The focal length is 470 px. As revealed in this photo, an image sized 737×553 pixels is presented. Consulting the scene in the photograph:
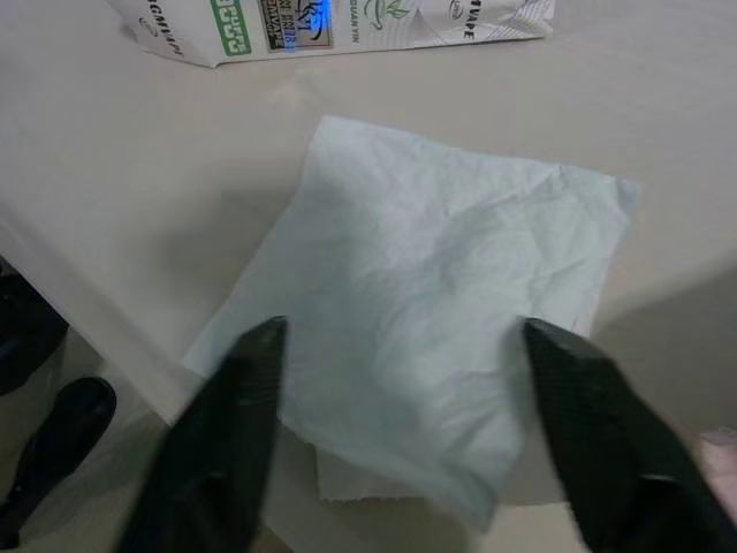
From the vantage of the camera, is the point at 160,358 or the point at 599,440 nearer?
the point at 599,440

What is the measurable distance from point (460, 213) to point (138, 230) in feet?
0.34

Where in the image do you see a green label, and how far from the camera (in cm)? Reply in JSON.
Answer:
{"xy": [230, 27], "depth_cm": 16.9}

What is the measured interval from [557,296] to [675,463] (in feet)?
0.19

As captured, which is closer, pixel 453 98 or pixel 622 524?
pixel 622 524

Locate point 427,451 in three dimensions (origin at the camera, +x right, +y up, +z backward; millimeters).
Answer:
(13, -40, -106)

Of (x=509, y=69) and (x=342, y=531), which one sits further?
(x=509, y=69)

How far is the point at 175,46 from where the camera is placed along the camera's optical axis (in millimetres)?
175

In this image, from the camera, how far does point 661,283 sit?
13.5 cm

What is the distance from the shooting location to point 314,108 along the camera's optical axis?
17.2 centimetres

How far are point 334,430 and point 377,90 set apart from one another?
12.1cm

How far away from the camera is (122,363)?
14.4 centimetres

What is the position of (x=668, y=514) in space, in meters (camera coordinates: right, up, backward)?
(0.041, -0.033, -0.065)

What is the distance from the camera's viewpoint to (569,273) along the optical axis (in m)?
0.12

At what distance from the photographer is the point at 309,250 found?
0.14 meters

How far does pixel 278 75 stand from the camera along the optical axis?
0.18 m

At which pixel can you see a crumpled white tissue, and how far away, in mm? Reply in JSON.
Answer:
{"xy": [432, 316], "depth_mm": 121}

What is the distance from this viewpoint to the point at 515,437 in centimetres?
10.5

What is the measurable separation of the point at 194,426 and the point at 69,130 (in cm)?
15.2
